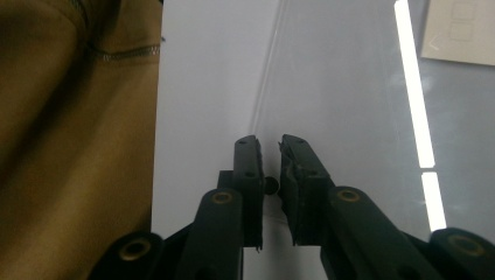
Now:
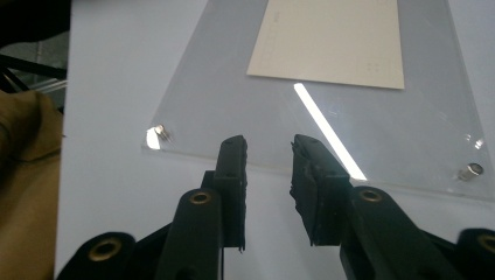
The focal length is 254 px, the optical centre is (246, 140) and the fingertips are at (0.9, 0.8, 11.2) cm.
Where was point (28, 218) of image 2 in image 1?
[115, 148]
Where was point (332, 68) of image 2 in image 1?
out of view
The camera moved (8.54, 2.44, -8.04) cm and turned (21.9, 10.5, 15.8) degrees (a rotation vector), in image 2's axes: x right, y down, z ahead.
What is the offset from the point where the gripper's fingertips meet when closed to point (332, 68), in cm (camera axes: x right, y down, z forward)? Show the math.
Match in image 1: out of view, so can't triangulate
Depth by eye ≈ 22.2 cm
Right of the camera = (x - centre x) * depth / focal length = (332 - 246) * 22.2 / 254 = 7.5 cm
Down from the camera = (y - centre y) * depth / focal length = (68 - 140) * 22.2 / 254 = -6.3 cm
Offset = (right, down, depth) - fingertips = (7.5, -6.3, 22.2) - (0.9, 0.8, 11.2) = (6.6, -7.1, 11.0) cm
If I closed now, would that point be between the fingertips? no
